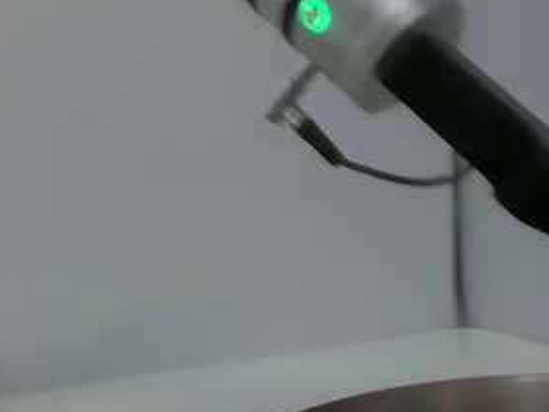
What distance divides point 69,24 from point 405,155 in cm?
29.8

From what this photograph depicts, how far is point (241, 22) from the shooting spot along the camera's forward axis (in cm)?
90.6

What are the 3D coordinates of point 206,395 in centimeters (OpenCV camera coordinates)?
(-4.9, 13.5, 83.5)

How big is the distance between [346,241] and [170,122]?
0.180 meters

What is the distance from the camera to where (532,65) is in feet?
2.927

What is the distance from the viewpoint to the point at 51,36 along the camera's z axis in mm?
847

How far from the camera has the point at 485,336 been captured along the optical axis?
3.176ft

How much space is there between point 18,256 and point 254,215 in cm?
18.8

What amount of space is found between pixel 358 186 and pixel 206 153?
13.6 centimetres

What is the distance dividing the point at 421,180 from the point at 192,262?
0.208 meters

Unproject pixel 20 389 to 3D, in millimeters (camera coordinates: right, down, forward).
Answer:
(-186, 135, 861)

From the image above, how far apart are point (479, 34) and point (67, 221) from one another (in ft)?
1.172

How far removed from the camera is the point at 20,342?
2.814 ft

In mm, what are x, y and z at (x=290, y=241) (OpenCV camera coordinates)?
(12, 28, 941)

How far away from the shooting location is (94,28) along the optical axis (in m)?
0.859

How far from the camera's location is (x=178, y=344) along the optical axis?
2.982 ft

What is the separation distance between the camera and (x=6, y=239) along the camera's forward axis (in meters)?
0.847

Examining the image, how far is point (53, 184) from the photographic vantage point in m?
0.857
